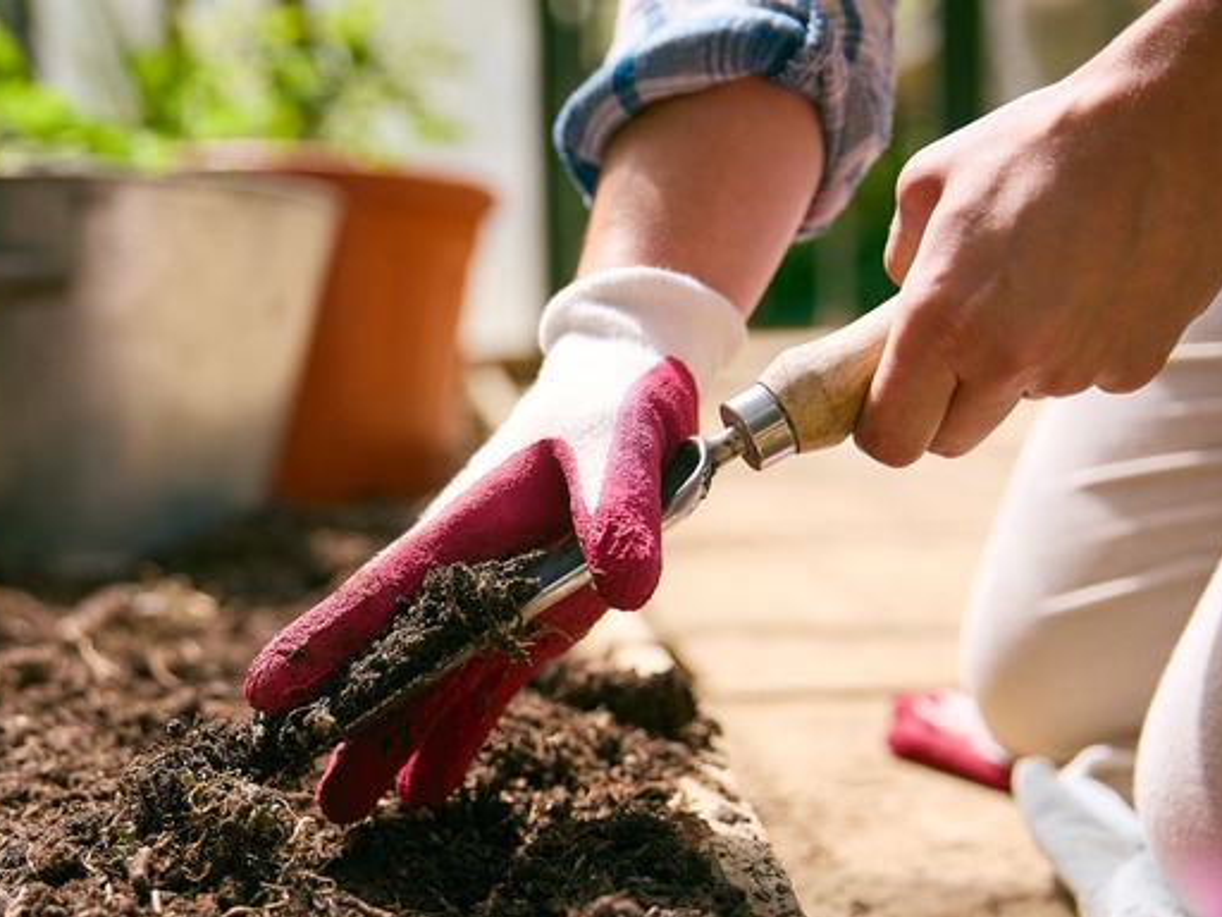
wondering how long the white glove cuff at column 647, row 316 is Answer: 71 mm
Length of the red gardening glove at column 523, row 509? Answer: 215 mm
